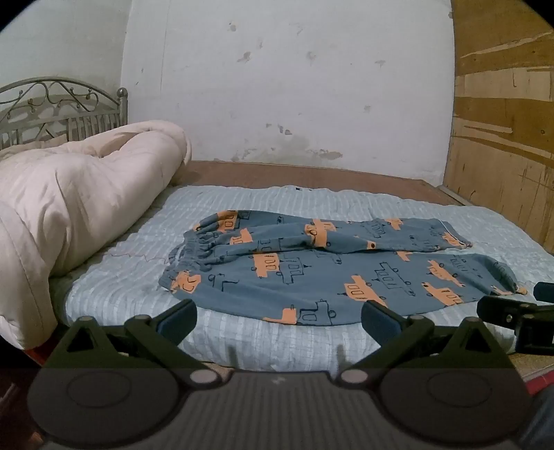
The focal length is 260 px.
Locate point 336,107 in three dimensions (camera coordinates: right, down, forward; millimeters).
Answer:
(333, -788, 1359)

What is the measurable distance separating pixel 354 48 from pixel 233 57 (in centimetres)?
73.1

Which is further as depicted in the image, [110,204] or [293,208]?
[293,208]

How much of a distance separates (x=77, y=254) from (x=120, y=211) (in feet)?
0.440

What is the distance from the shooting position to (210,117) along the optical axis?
57.17 inches

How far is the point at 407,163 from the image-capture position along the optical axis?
144.1 cm

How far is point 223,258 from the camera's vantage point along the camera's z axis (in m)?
0.387

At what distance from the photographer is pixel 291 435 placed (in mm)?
39

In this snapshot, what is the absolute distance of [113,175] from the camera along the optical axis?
45.0 centimetres

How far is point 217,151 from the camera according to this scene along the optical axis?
154.8cm

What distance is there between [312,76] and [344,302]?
1.446 m

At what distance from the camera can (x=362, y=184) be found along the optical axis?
118.3cm

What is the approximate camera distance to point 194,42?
1.224m

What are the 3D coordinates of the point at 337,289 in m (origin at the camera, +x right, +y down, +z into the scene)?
(0.074, 0.064, 0.327)

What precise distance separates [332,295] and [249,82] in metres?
1.471

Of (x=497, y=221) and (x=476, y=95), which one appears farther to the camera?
(x=476, y=95)

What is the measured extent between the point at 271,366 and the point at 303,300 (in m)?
0.083

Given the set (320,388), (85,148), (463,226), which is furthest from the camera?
(85,148)

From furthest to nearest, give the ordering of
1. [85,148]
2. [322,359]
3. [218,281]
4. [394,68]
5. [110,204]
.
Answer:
1. [394,68]
2. [85,148]
3. [110,204]
4. [218,281]
5. [322,359]

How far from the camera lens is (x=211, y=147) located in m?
1.541

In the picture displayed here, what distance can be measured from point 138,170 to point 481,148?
1.506 m

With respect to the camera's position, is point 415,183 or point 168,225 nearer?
point 168,225

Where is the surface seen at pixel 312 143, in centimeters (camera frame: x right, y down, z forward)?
(19.1, -58.7, 147.1)
